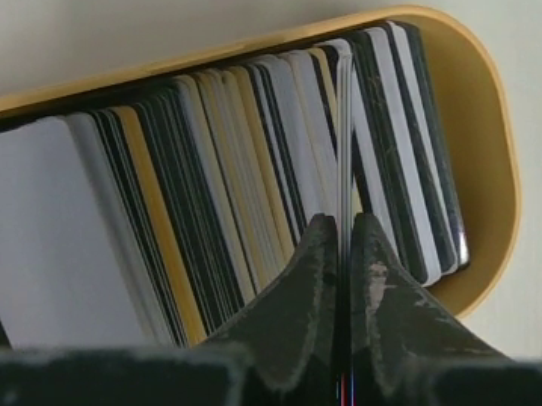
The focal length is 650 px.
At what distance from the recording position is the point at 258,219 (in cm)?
18.3

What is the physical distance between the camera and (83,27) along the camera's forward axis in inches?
7.60

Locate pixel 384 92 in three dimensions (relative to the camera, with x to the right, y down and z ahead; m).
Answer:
(0.034, -0.033, 0.192)

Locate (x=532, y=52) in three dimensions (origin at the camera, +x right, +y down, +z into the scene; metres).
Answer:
(0.108, -0.062, 0.254)

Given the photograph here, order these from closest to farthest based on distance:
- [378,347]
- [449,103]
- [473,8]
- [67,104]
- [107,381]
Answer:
1. [107,381]
2. [378,347]
3. [67,104]
4. [449,103]
5. [473,8]

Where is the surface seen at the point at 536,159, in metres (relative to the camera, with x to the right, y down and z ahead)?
(0.112, -0.018, 0.264)

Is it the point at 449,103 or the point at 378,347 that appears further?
the point at 449,103

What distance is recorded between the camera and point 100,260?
6.74 inches

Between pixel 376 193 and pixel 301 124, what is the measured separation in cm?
3.3

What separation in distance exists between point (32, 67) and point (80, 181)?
0.05 metres

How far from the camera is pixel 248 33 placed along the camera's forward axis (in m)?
0.21

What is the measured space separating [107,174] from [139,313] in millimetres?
37

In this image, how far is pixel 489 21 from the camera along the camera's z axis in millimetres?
245

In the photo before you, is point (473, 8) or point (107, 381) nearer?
point (107, 381)

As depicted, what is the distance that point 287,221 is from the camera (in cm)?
18.6

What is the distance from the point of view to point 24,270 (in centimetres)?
17.2

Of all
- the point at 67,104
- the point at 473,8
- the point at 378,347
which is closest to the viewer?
the point at 378,347

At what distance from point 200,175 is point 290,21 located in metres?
0.07

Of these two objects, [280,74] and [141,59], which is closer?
[280,74]

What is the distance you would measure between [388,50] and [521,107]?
3.76 inches

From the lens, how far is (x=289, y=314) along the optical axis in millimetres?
89

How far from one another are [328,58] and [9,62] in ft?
0.29

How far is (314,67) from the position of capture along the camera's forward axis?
0.18 meters
